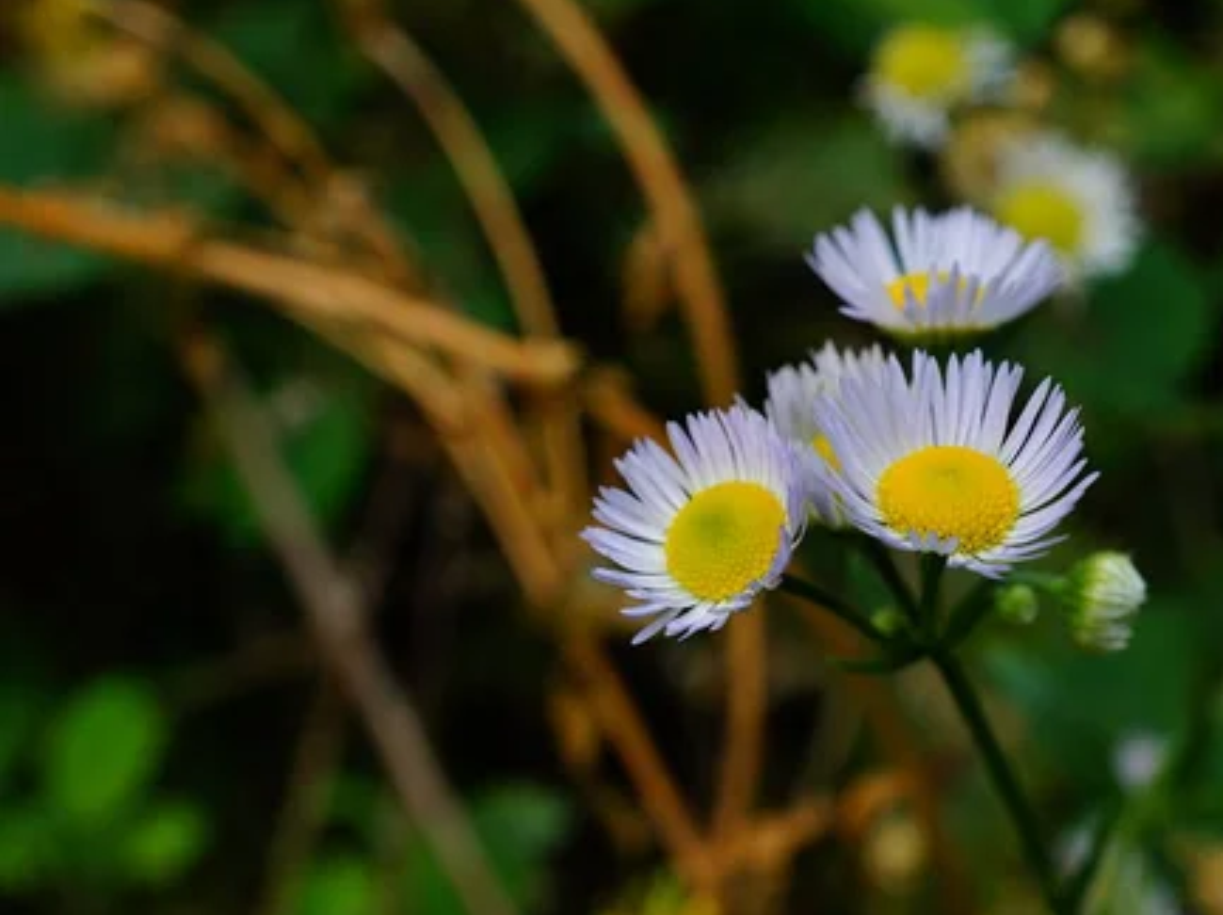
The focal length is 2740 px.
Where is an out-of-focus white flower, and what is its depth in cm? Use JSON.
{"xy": [933, 272], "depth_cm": 18.2}
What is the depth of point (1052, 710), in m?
0.259
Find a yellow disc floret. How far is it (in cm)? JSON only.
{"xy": [950, 498], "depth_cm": 16.8}
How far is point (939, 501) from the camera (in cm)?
16.8
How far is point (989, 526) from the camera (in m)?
0.170
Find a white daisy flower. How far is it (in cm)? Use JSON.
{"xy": [956, 461], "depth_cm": 17.1}
